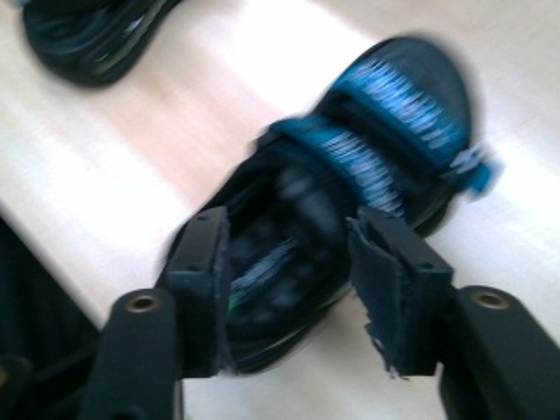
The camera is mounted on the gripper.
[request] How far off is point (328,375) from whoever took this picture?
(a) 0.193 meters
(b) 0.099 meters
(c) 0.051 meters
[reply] a
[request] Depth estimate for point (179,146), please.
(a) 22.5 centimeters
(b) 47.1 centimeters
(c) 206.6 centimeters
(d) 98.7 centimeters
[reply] a
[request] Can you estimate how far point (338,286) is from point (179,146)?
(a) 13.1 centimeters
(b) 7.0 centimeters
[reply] a
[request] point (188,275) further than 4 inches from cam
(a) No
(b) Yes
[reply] a
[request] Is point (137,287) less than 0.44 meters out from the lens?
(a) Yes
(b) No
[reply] a
